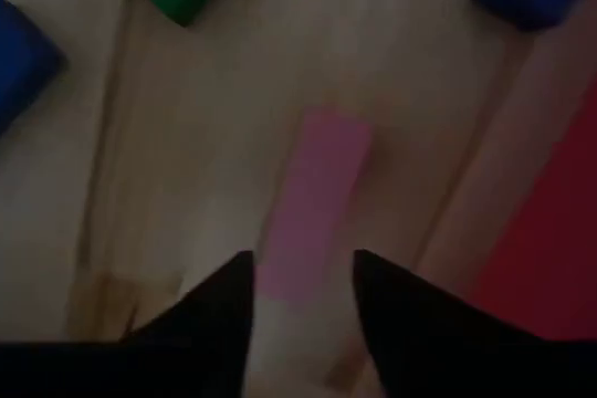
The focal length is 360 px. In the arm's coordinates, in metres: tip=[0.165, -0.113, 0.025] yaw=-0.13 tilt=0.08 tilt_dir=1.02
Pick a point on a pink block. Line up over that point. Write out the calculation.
Pink block: at (315, 199)
Where the gripper would land: (296, 234)
Offset right in the image ≈ 0.006 m
Offset up in the image ≈ 0.013 m
Image right, in the arm's axes = (cos(yaw), sin(yaw)) = (cos(-0.13), sin(-0.13)) = (0.992, -0.130)
Image up, in the arm's axes = (-sin(yaw), cos(yaw)) = (0.130, 0.992)
Move = offset right * image right + offset up * image up = 0.006 * (0.992, -0.130) + 0.013 * (0.130, 0.992) = (0.008, 0.012) m
Goal = tip + move = (0.165, -0.113) + (0.008, 0.012) = (0.173, -0.101) m
Length of the move = sqrt(0.008^2 + 0.012^2) = 0.014 m
Lined up to begin with (within 0.02 m)? 0.014 < 0.02, so yes
